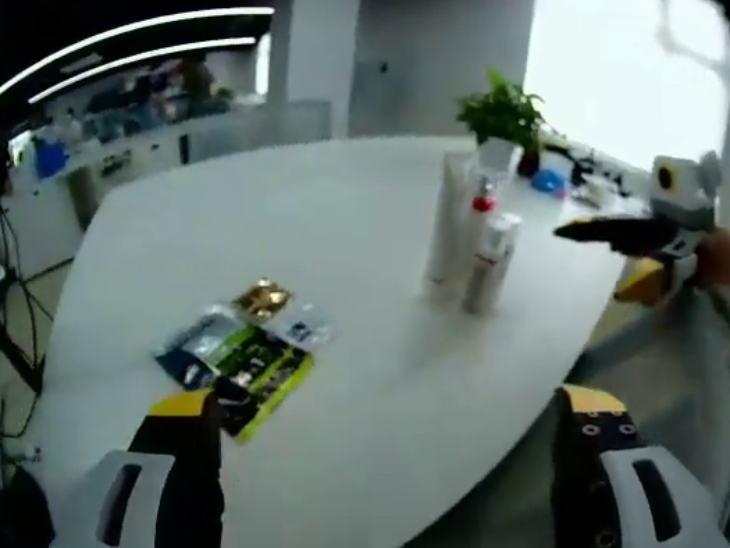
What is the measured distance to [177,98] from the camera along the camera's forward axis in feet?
9.679

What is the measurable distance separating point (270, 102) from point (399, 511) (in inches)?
125.39

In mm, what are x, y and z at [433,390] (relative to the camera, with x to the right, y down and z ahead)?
(65, 113, 265)

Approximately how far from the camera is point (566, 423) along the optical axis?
7.2 centimetres

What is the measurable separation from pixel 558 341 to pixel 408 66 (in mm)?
3131

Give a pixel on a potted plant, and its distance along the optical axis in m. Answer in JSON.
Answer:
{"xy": [504, 121], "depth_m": 0.832}

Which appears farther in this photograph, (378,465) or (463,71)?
(463,71)

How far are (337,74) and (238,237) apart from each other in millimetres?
2675

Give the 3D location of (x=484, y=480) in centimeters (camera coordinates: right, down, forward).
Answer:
(9.6, 17.2, 18.5)

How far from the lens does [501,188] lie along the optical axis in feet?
2.622

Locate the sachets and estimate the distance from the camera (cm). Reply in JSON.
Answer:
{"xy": [242, 349], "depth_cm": 28.5}

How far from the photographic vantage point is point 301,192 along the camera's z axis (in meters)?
0.653

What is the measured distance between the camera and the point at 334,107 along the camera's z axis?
261.7 cm

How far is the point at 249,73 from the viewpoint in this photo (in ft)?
12.743

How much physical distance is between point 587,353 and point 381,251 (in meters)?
0.342

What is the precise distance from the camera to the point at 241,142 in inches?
57.15

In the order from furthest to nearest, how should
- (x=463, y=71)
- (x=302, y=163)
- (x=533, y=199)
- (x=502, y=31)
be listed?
(x=463, y=71)
(x=502, y=31)
(x=302, y=163)
(x=533, y=199)

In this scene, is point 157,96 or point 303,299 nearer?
point 303,299

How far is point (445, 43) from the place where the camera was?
207.3 centimetres
